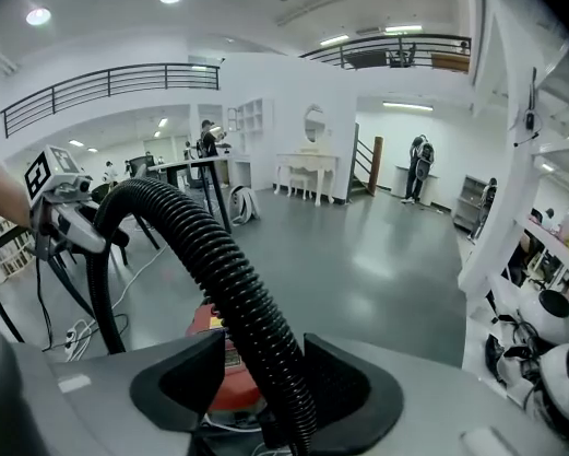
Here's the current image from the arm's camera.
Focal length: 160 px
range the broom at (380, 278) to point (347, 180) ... not visible
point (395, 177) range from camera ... 12.5 ft
